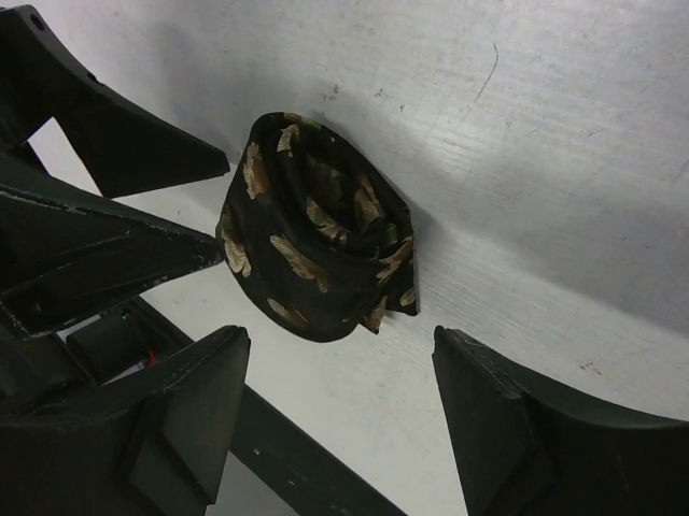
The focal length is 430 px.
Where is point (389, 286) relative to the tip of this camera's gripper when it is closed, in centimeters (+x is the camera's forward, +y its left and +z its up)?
(5.9, -2.6, 0.4)

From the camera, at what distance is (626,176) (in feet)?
0.451

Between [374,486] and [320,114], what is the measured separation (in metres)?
0.269

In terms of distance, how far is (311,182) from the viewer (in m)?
0.187

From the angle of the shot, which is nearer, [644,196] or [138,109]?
[644,196]

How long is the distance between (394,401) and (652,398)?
0.136 m

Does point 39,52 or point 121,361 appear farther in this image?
point 121,361

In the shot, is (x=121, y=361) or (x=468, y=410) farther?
(x=121, y=361)

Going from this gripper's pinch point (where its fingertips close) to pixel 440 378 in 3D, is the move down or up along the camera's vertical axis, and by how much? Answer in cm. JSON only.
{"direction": "down", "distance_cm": 2.2}

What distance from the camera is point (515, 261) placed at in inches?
6.84

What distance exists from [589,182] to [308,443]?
0.294 m

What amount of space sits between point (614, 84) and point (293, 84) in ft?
0.446

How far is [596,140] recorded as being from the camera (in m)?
0.138

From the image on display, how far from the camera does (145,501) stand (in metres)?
0.072

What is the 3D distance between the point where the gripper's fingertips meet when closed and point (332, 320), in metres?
0.045

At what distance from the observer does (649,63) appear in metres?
0.123

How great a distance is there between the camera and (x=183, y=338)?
41.7cm

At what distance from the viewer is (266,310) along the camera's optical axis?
20.4 centimetres

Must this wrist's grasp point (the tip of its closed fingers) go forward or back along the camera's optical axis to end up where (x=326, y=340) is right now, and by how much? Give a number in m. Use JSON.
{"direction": "forward", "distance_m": 0.057}

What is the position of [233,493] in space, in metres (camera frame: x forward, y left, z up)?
(0.528, 0.137, -0.299)

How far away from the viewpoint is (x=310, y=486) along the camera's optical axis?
37.8 centimetres

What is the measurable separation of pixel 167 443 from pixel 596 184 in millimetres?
149

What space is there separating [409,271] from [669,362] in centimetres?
10.5

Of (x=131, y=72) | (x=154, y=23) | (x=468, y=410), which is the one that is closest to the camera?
(x=468, y=410)

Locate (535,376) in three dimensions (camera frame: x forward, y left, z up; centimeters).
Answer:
(9.0, -4.1, -2.6)

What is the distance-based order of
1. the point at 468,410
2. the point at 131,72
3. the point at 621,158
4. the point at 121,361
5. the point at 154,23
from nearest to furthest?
the point at 468,410, the point at 621,158, the point at 154,23, the point at 131,72, the point at 121,361

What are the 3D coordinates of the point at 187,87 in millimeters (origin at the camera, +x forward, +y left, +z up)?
(256, 94, 103)
